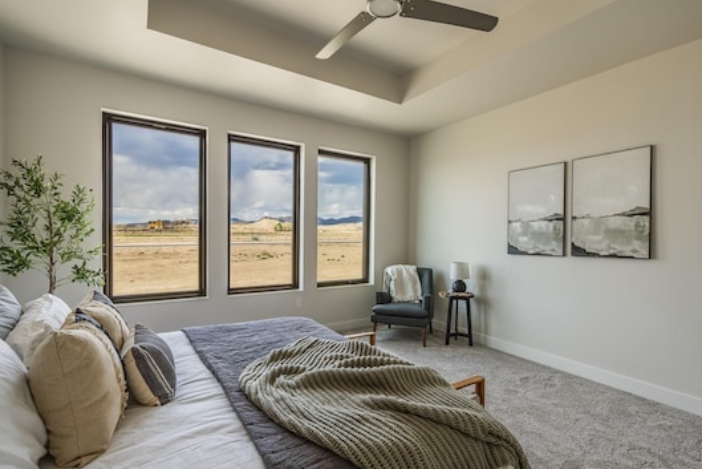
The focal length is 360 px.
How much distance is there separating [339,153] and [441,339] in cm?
273

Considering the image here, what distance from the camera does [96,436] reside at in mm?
1185

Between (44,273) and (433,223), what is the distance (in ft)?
13.5

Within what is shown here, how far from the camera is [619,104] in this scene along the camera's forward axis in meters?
2.97

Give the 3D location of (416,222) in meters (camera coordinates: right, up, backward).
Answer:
(0.96, 0.17, -5.23)

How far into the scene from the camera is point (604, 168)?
3.04 metres

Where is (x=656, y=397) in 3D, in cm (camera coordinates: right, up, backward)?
(242, -129, -267)

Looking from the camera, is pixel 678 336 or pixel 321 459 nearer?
pixel 321 459

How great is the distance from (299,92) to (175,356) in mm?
2751

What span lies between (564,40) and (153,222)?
3993 millimetres

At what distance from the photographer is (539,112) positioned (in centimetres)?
358

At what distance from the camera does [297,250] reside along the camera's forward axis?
4.61m

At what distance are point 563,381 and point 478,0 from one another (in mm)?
3207

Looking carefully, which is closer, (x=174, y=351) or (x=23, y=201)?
(x=174, y=351)

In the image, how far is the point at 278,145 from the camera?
4483 mm

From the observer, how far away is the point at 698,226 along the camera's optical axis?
8.24ft

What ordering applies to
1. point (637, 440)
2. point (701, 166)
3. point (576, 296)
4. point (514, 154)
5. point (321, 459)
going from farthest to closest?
point (514, 154) > point (576, 296) > point (701, 166) > point (637, 440) > point (321, 459)

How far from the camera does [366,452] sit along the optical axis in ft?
3.61

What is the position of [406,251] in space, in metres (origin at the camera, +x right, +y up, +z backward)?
(0.84, -0.26, -5.34)

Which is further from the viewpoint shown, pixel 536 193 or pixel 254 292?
pixel 254 292

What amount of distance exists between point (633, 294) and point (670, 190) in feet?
2.84

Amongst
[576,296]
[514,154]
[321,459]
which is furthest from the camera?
[514,154]

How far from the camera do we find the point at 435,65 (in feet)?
11.6
